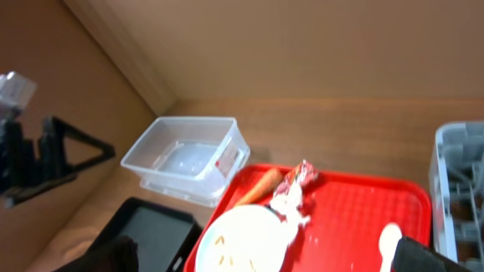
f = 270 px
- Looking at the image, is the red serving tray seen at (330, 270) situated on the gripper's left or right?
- Right.
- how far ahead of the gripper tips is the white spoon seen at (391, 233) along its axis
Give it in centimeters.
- 26.7 cm.
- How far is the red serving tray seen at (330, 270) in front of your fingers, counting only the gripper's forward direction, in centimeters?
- 24.8 cm.
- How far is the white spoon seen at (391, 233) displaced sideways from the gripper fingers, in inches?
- Right: 7.9 in.
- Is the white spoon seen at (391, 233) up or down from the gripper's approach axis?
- Down.
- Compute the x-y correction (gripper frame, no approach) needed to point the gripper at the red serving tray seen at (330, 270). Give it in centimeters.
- Right: 10.4 cm, then down: 29.1 cm.
